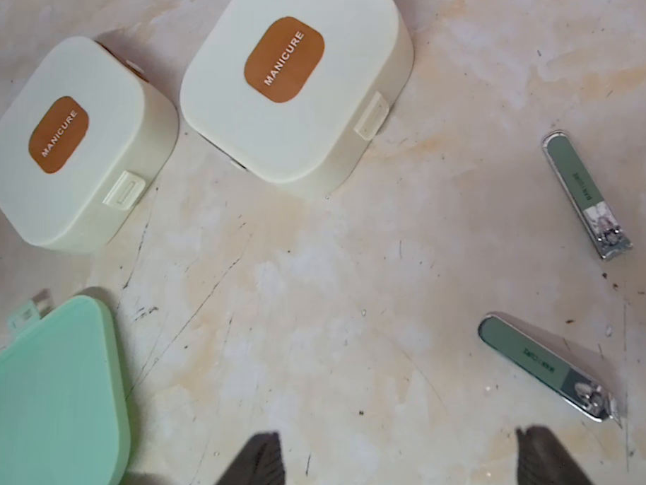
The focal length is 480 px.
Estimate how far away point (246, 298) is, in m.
0.252
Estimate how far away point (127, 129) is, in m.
0.275
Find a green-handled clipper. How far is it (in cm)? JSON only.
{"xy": [542, 354], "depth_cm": 19.6}
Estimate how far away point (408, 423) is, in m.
0.210
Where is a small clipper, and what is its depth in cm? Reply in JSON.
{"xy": [613, 242], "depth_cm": 19.4}
